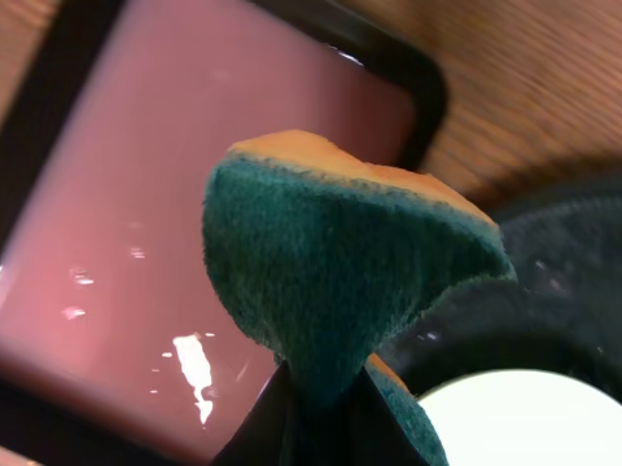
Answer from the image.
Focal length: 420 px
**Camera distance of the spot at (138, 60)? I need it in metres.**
Its depth is about 0.234 m.

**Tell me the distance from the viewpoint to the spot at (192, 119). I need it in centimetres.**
Looks like 23.8 cm.

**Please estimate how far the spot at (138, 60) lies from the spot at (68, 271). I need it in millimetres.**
Roughly 126 mm in a straight line.

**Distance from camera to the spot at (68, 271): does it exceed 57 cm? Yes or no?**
no

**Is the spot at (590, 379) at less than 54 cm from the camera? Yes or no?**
yes

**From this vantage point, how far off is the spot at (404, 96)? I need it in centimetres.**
Somewhere near 23.9 cm.

